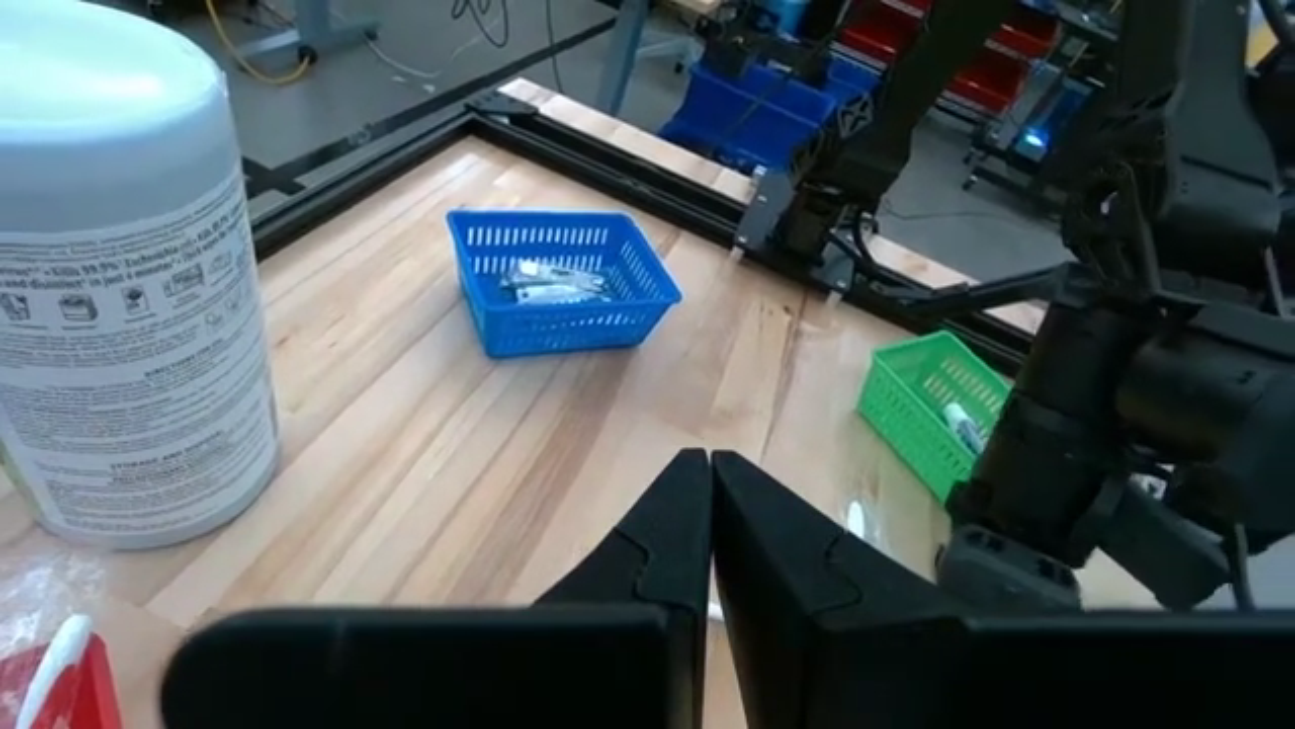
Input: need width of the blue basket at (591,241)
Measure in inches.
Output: 6.2 in
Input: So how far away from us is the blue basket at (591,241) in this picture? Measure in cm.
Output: 55.1 cm
